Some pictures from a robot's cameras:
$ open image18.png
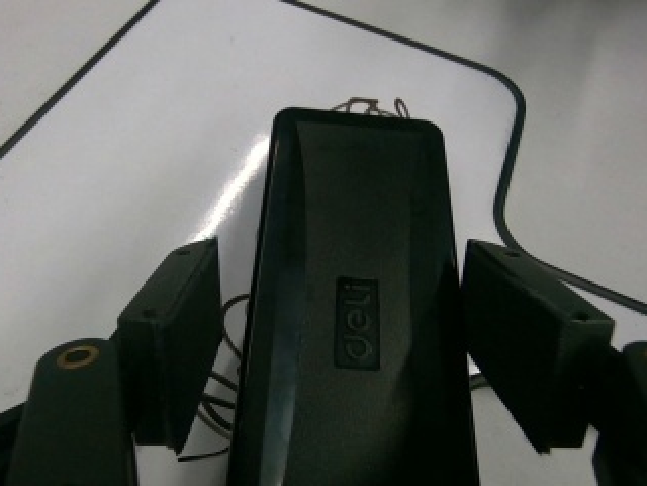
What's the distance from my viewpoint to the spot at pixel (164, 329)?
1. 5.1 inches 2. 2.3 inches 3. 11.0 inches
2
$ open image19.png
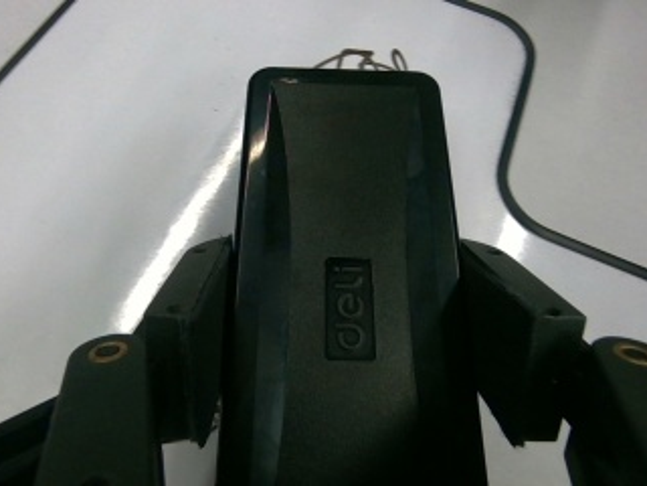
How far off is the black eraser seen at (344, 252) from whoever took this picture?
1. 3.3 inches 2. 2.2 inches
1
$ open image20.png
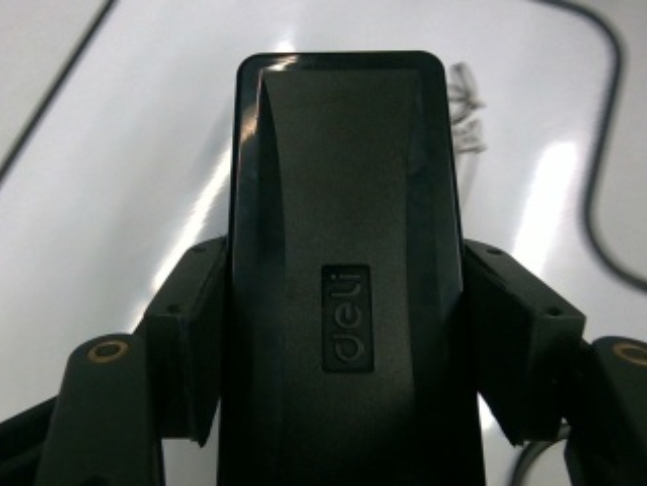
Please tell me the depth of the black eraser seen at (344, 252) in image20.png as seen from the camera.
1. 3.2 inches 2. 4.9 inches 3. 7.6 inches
1
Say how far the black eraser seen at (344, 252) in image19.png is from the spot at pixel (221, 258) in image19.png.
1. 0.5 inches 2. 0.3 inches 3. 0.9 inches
3
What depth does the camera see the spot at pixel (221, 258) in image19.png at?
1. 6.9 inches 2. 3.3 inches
2
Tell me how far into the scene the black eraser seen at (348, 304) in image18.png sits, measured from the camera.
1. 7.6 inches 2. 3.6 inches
2
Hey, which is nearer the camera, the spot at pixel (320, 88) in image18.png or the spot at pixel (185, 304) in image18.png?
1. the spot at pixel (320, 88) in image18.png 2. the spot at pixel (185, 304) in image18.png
2
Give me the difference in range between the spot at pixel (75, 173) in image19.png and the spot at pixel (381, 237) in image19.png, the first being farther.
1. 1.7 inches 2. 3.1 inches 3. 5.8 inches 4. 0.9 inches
1
